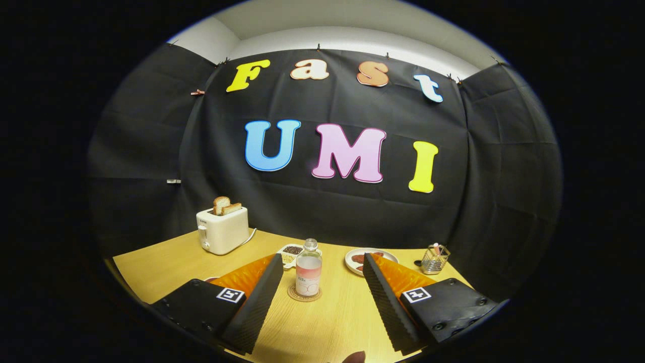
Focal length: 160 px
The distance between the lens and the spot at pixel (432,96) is 68.6 cm.
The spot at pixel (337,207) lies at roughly 77.9 cm from the camera.
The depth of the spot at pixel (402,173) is 74.1 cm.
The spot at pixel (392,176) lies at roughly 74.6 cm from the camera.
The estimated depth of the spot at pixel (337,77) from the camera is 72.0 cm.
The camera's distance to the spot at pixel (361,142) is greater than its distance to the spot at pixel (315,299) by 44.2 cm.
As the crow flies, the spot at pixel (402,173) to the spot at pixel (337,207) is 37.1 cm.
